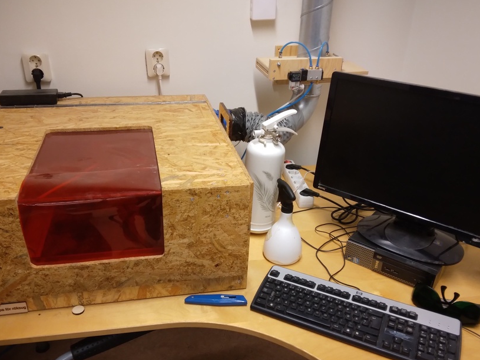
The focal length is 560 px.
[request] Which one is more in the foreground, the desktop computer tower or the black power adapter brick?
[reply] desktop computer tower
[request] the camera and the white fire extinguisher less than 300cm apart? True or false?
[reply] true
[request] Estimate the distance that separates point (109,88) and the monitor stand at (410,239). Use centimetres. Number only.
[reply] 101
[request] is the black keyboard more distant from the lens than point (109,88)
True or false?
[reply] false
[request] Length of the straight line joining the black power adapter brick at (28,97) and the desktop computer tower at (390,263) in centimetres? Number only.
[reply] 107
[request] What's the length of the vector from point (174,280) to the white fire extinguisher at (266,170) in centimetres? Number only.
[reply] 37
